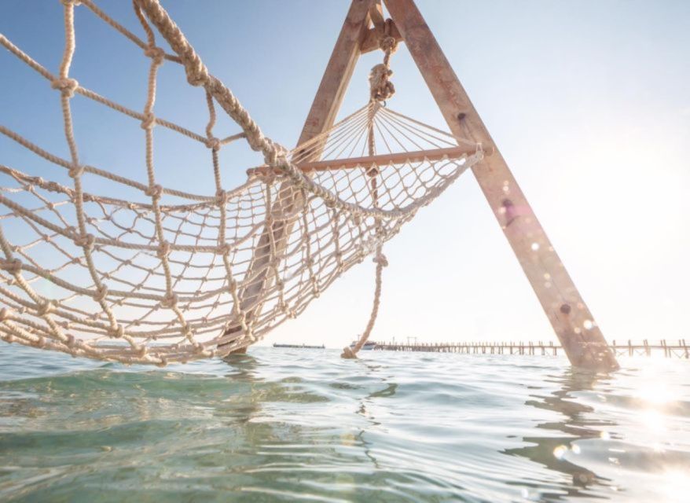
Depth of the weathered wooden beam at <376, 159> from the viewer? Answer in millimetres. Around 1913 mm.
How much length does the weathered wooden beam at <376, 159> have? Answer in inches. Around 35.8 in.
